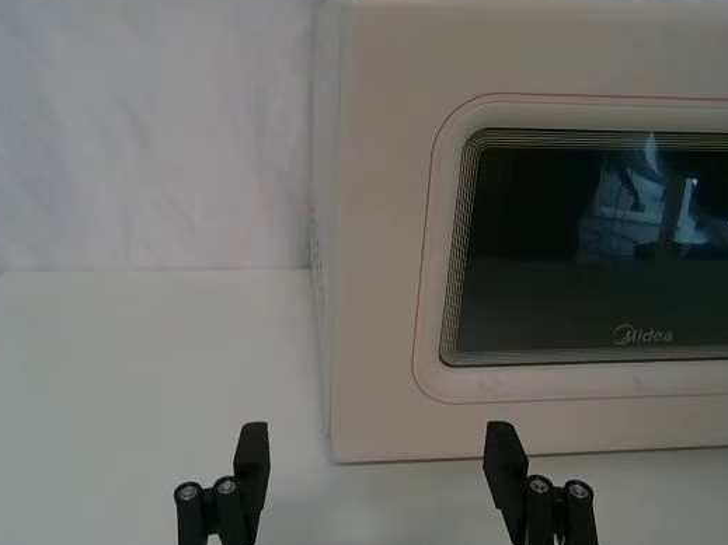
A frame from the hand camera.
I need to know which is nearer the camera, pixel column 417, row 130 or pixel column 310, row 252.
Pixel column 417, row 130.
What is the distance between the camera and pixel column 403, row 248 (cm)? Don't use digits.
Twenty-six centimetres.
depth check: pixel column 201, row 468 beyond pixel column 376, row 216?
Yes.
